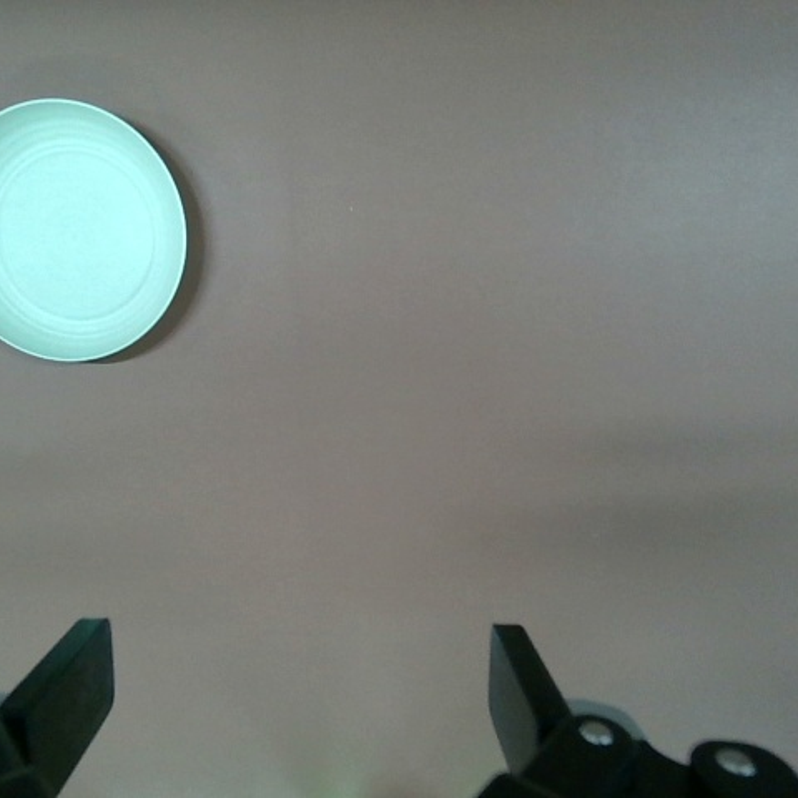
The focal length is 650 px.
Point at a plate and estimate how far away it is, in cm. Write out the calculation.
Pixel: (64, 225)
Endpoints: (62, 100), (62, 359)
Span in pixels = 359 − 100 = 259 px
Physical span ≈ 22.7 cm
Depth = focal length × physical span ÷ span in pixels = 650 × 22.7 ÷ 259 = 57.0 cm
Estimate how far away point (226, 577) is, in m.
0.641
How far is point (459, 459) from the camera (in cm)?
60.5
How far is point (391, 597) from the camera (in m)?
0.633
